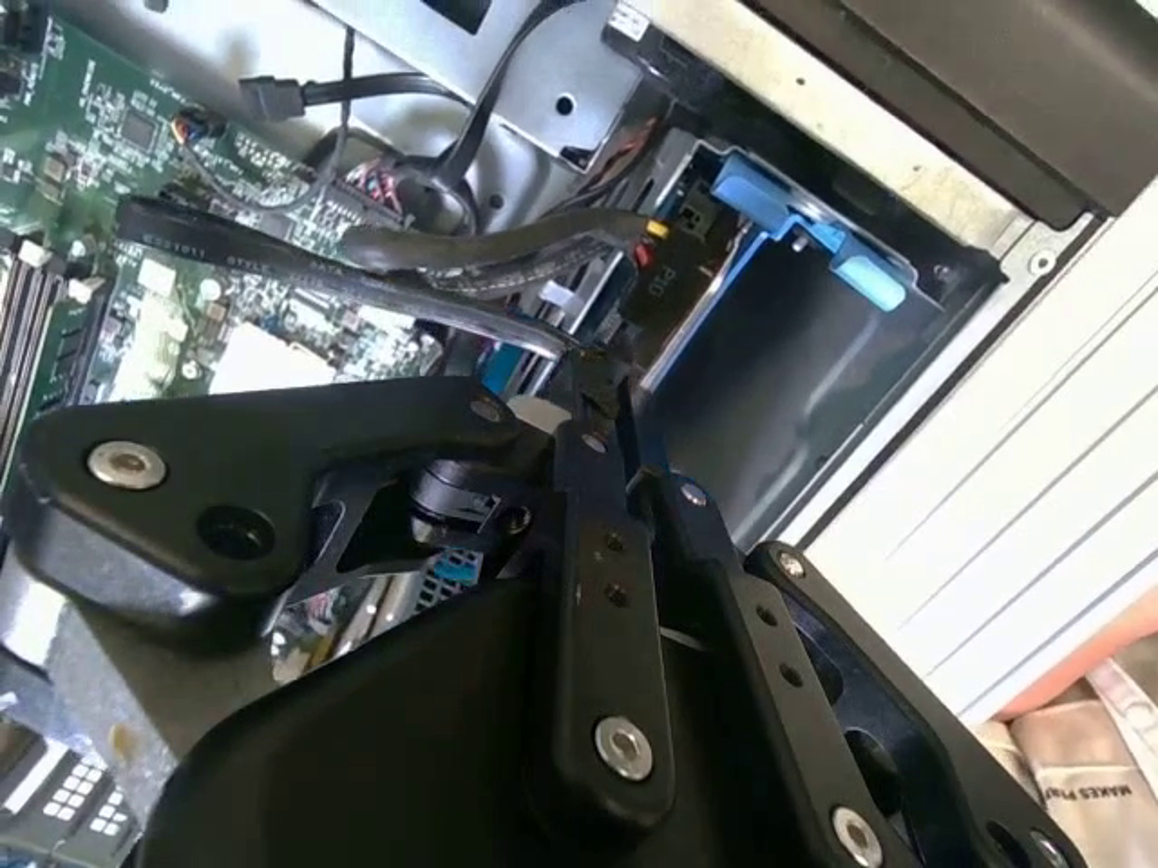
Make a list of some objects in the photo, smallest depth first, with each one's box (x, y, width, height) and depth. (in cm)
black cable: [118, 197, 463, 161]; 13.4 cm
black cable: [340, 210, 313, 63]; 14.6 cm
black cable: [423, 239, 192, 61]; 15.7 cm
black cable: [434, 0, 150, 190]; 20.4 cm
black cable: [300, 72, 170, 35]; 25.0 cm
black cable: [181, 27, 174, 186]; 27.6 cm
green circuit board: [0, 0, 436, 470]; 29.5 cm
beige printed fabric: [977, 637, 181, 231]; 54.4 cm

